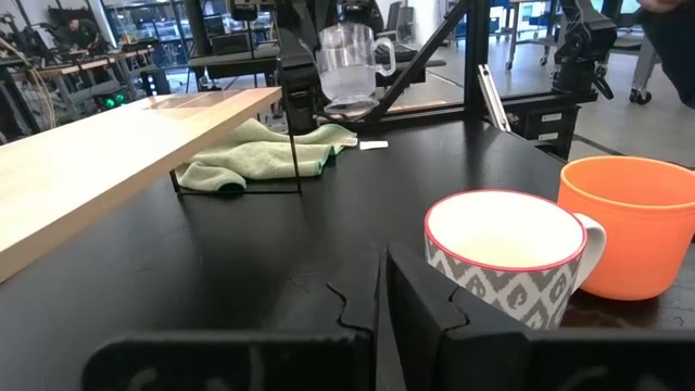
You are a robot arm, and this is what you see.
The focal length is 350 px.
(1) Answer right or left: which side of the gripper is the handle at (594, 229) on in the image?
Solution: right
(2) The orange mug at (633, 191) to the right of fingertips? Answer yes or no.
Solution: yes
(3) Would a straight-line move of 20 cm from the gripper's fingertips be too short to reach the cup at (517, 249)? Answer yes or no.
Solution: no
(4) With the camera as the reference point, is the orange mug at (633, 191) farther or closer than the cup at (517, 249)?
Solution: farther
